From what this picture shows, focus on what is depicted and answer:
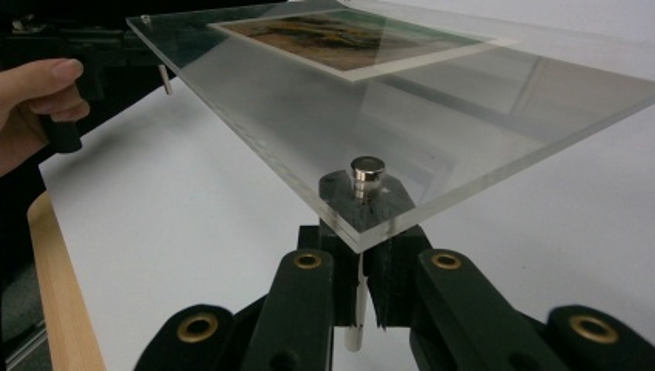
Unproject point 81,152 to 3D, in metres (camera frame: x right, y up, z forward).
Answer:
(-0.267, 0.036, 0.362)

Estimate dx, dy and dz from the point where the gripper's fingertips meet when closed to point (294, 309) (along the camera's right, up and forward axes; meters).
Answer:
(-0.014, -0.015, -0.055)

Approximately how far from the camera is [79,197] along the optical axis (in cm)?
29.7

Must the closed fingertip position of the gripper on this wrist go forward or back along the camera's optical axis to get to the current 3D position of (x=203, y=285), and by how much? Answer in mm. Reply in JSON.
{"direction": "forward", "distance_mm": 75}

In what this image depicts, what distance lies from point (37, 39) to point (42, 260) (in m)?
0.164

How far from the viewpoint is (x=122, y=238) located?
0.779ft

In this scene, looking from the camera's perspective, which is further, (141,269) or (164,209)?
(164,209)

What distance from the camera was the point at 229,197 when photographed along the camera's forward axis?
0.234 m

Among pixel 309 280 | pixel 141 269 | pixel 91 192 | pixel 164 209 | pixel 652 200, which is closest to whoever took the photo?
pixel 309 280

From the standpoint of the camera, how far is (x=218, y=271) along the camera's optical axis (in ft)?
0.627

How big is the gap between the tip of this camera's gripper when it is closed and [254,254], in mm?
101

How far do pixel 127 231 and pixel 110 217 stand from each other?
0.106ft

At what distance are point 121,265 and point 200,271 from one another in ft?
0.218

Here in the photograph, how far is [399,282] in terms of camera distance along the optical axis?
0.253 feet

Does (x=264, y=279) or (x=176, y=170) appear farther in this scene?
(x=176, y=170)

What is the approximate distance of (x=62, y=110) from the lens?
0.300 metres

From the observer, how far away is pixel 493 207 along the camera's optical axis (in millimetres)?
177

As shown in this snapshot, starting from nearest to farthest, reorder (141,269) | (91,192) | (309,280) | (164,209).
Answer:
(309,280)
(141,269)
(164,209)
(91,192)

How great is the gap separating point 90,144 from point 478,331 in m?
0.430

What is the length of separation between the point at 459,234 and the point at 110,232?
9.47 inches

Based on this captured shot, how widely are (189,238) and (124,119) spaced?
0.251 meters

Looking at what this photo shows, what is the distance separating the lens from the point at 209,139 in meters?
0.299

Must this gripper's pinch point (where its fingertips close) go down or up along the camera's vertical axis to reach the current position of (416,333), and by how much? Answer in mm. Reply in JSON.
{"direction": "down", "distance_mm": 27}

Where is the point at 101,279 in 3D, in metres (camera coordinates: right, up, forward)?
(-0.147, -0.061, 0.217)

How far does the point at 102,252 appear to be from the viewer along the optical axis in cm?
23.5

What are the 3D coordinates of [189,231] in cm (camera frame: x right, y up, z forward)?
(-9.1, -3.0, 22.0)
